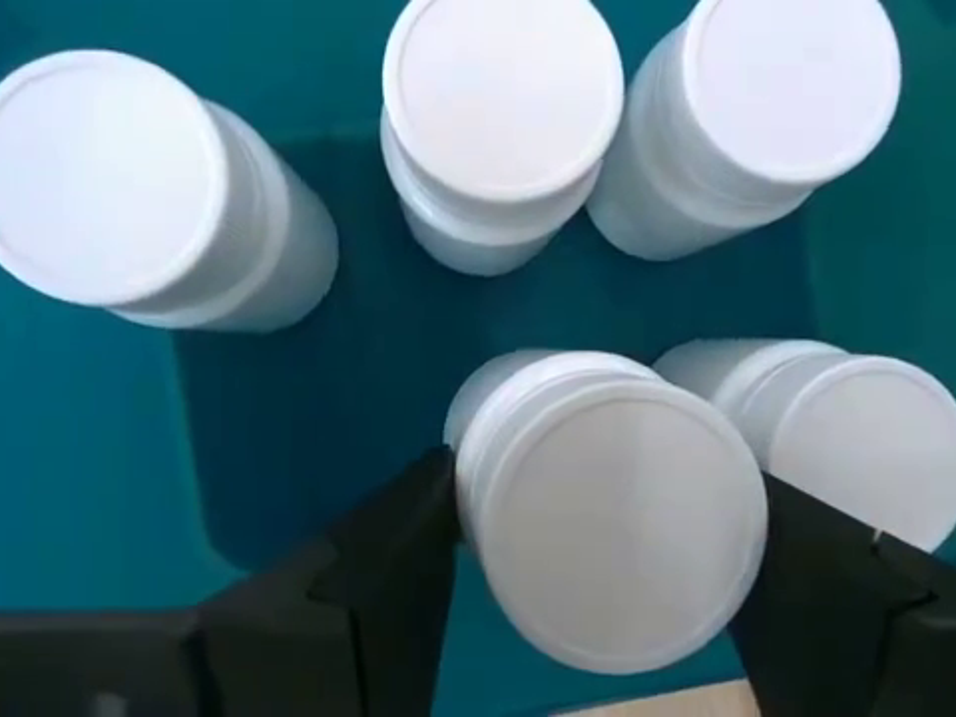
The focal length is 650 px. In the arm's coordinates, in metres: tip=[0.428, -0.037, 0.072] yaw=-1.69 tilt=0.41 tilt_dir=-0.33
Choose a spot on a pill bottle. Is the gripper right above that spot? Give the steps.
Pill bottle: at (614, 522)
Spot straight below the gripper: (581, 477)
Gap right in the picture ~ -0.001 m
Gap up in the picture ~ -0.003 m
Picture right, in the arm's axes = (cos(yaw), sin(yaw)) = (cos(-1.69), sin(-1.69)) = (-0.119, -0.993)
Picture up, in the arm's axes = (-sin(yaw), cos(yaw)) = (0.993, -0.119)
Move = gap right * picture right + gap up * picture up = -0.001 * (-0.119, -0.993) + (-0.003) * (0.993, -0.119) = (-0.003, 0.001) m
Goal = tip + move = (0.428, -0.037) + (-0.003, 0.001) = (0.425, -0.036) m
Distance to move = sqrt((-0.003)**2 + 0.001**2) = 0.003 m
Lined up (within 0.02 m)? 0.003 < 0.02, so yes
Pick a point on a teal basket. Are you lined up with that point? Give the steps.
Teal basket: at (58, 439)
Spot straight below the gripper: (581, 477)
Gap right in the picture ~ -0.092 m
Gap up in the picture ~ 0.006 m
Picture right, in the arm's axes = (cos(yaw), sin(yaw)) = (cos(-1.69), sin(-1.69)) = (-0.119, -0.993)
Picture up, in the arm's axes = (-sin(yaw), cos(yaw)) = (0.993, -0.119)
Move = gap right * picture right + gap up * picture up = -0.092 * (-0.119, -0.993) + 0.006 * (0.993, -0.119) = (0.017, 0.091) m
Goal = tip + move = (0.428, -0.037) + (0.017, 0.091) = (0.445, 0.054) m
Distance to move = sqrt(0.017**2 + 0.091**2) = 0.093 m
Lined up (within 0.02 m)? 0.093 >= 0.02, so no
